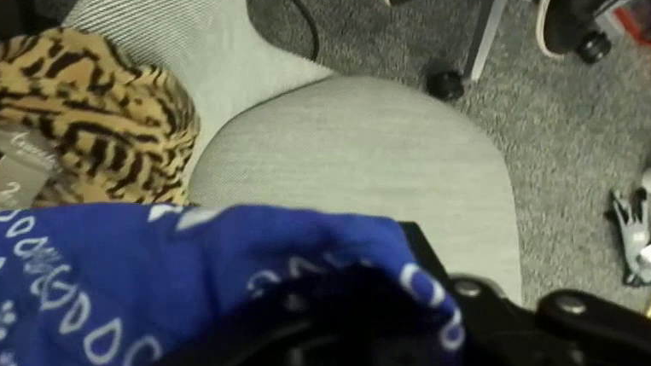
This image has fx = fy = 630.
How far is the surface at column 212, row 14 from where the picture was taken in cm? Answer in JSON.
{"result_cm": 39.4}
depth of the surface at column 491, row 161
[cm] Answer in JSON.
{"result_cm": 76.6}
How much greater is the camera distance to the chair seat located at column 361, row 147 than to the surface at column 114, row 113 in cm? Answer in JSON.
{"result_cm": 43.1}
Give me the depth of the surface at column 559, row 222. [cm] Answer in JSON.
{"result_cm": 141.1}
distance from the surface at column 491, row 161 to the surface at column 114, row 113 in cm? Answer in JSON.
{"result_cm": 57.2}
What's the camera's distance to the surface at column 377, row 33 in cm? Answer in JSON.
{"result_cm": 130.5}
So how far is the surface at column 559, row 222 from the chair seat located at column 361, row 147 in cm? Answer in JSON.
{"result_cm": 85.5}
